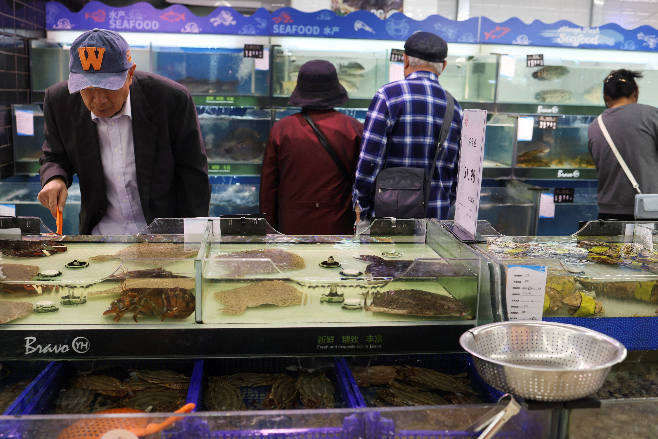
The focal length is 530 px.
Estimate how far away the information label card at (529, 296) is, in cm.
154.1
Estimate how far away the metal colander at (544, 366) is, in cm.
123.8
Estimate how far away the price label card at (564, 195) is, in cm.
498.0
